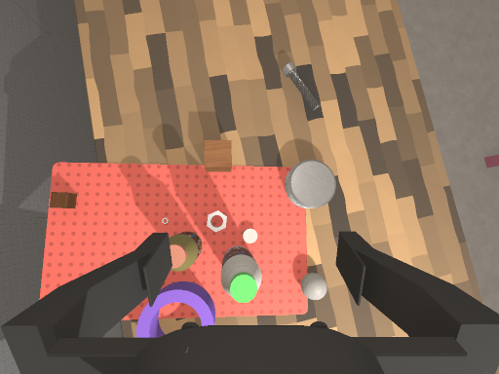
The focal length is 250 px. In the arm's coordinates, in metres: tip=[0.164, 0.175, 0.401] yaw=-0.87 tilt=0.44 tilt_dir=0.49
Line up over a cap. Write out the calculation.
Cap: at (249, 236)
Where the gripper would land: (236, 225)
Offset right in the picture ≈ 0.023 m
Offset up in the picture ≈ -0.017 m
Picture right, in the arm's axes = (cos(yaw), sin(yaw)) = (cos(-0.87), sin(-0.87)) = (0.645, -0.764)
Picture up, in the arm's axes = (-sin(yaw), cos(yaw)) = (0.764, 0.645)
Move = offset right * picture right + offset up * picture up = 0.023 * (0.645, -0.764) + (-0.017) * (0.764, 0.645) = (0.002, -0.029) m
Goal = tip + move = (0.164, 0.175) + (0.002, -0.029) = (0.166, 0.146) m
Length of the move = sqrt(0.002^2 + (-0.029)^2) = 0.029 m
Lined up to begin with (within 0.02 m)? 0.029 >= 0.02, so no
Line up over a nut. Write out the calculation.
Nut: at (210, 221)
Where the gripper would land: (236, 225)
Offset right in the picture ≈ -0.045 m
Offset up in the picture ≈ 0.009 m
Picture right, in the arm's axes = (cos(yaw), sin(yaw)) = (cos(-0.87), sin(-0.87)) = (0.645, -0.764)
Picture up, in the arm's axes = (-sin(yaw), cos(yaw)) = (0.764, 0.645)
Move = offset right * picture right + offset up * picture up = -0.045 * (0.645, -0.764) + 0.009 * (0.764, 0.645) = (-0.022, 0.040) m
Goal = tip + move = (0.164, 0.175) + (-0.022, 0.040) = (0.142, 0.215) m
Length of the move = sqrt((-0.022)^2 + 0.040^2) = 0.046 m
Lined up to begin with (within 0.02 m)? 0.046 >= 0.02, so no
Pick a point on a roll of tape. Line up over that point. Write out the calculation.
Roll of tape: at (175, 294)
Where the gripper would land: (236, 225)
Offset right in the picture ≈ -0.092 m
Offset up in the picture ≈ -0.099 m
Picture right, in the arm's axes = (cos(yaw), sin(yaw)) = (cos(-0.87), sin(-0.87)) = (0.645, -0.764)
Picture up, in the arm's axes = (-sin(yaw), cos(yaw)) = (0.764, 0.645)
Move = offset right * picture right + offset up * picture up = -0.092 * (0.645, -0.764) + (-0.099) * (0.764, 0.645) = (-0.135, 0.006) m
Goal = tip + move = (0.164, 0.175) + (-0.135, 0.006) = (0.029, 0.181) m
Length of the move = sqrt((-0.135)^2 + 0.006^2) = 0.135 m
Lined up to begin with (within 0.02 m)? 0.135 >= 0.02, so no
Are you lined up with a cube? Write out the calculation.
Cube: at (217, 156)
Where the gripper would land: (236, 225)
Offset right in the picture ≈ -0.031 m
Offset up in the picture ≈ 0.115 m
Picture right, in the arm's axes = (cos(yaw), sin(yaw)) = (cos(-0.87), sin(-0.87)) = (0.645, -0.764)
Picture up, in the arm's axes = (-sin(yaw), cos(yaw)) = (0.764, 0.645)
Move = offset right * picture right + offset up * picture up = -0.031 * (0.645, -0.764) + 0.115 * (0.764, 0.645) = (0.068, 0.098) m
Goal = tip + move = (0.164, 0.175) + (0.068, 0.098) = (0.232, 0.273) m
Length of the move = sqrt(0.068^2 + 0.098^2) = 0.119 m
Lined up (within 0.02 m)? 0.119 >= 0.02, so no
